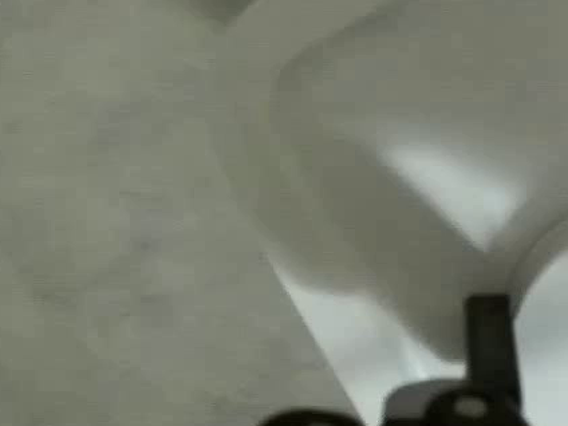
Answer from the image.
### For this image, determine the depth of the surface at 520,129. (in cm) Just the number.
16.1

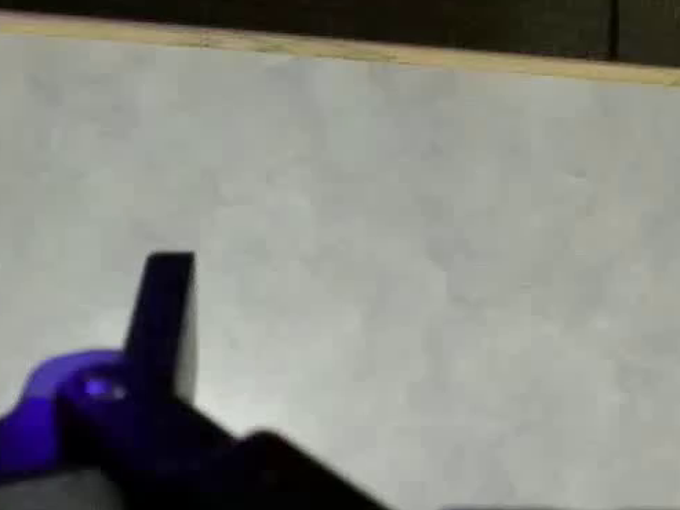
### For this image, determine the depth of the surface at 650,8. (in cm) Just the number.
135.6

